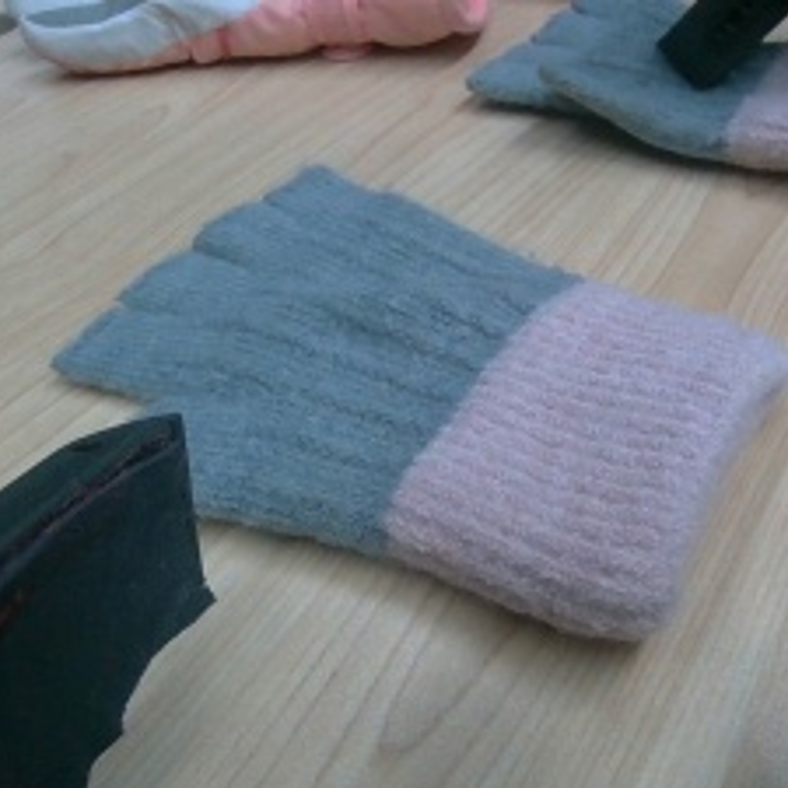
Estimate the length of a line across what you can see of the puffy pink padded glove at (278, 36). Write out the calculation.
Actual span ~ 17.0 cm
Opposite edges: (26, 36), (446, 36)
Apparent span = 446 - 26 = 420 px
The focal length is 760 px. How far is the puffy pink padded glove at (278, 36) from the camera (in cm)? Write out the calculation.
Distance = focal length * actual span / apparent span = 760 * 17.0 / 420 = 30.8 cm
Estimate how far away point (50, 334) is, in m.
0.199
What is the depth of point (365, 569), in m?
0.144
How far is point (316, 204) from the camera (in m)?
0.216
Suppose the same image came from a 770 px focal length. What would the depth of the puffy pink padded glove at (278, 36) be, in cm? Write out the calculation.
Distance = focal length * actual span / apparent span = 770 * 17.0 / 420 = 31.2 cm
